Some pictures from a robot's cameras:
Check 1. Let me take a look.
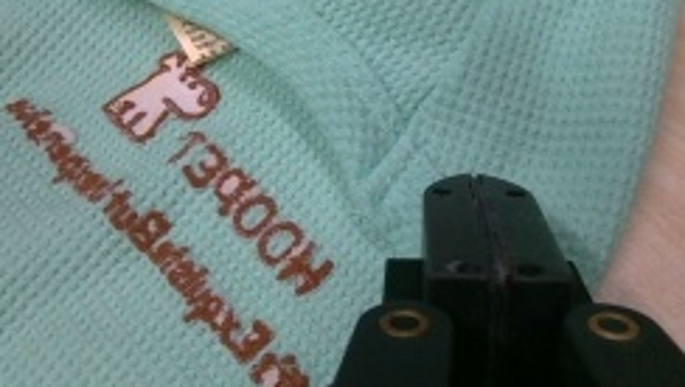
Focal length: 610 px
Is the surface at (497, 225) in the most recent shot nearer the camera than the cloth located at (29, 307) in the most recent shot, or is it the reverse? surface at (497, 225) in the most recent shot
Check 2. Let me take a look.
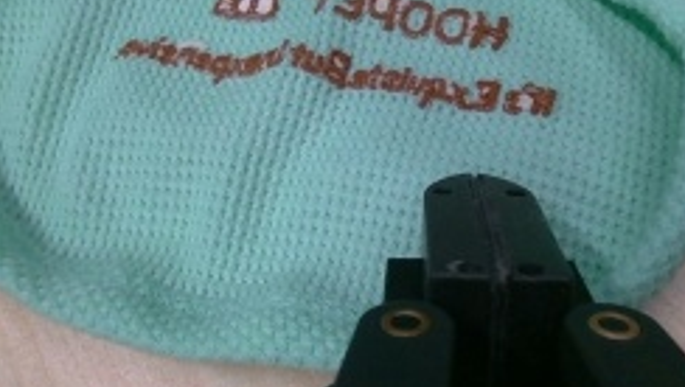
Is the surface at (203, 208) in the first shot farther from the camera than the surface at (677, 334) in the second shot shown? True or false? True.
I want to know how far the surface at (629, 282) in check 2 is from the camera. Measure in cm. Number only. 9.0
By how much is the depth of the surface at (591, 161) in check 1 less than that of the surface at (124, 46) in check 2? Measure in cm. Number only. 4.6
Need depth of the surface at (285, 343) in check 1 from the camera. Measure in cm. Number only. 11.8
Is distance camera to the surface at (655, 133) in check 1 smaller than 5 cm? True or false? False.
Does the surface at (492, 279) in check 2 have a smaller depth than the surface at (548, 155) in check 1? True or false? True.
